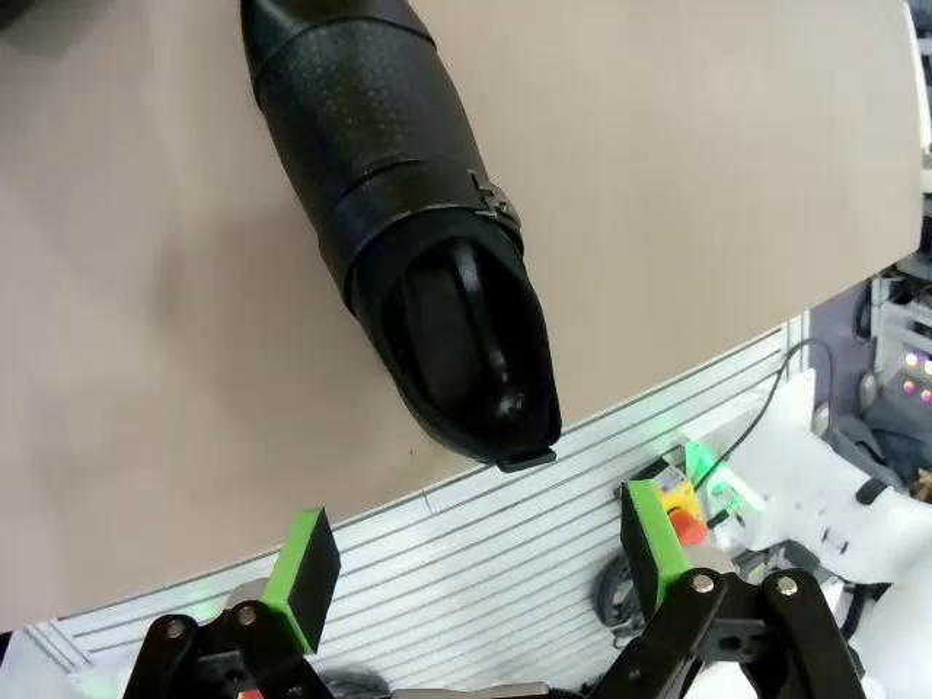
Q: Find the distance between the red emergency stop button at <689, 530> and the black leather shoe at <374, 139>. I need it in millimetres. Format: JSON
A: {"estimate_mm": 502}
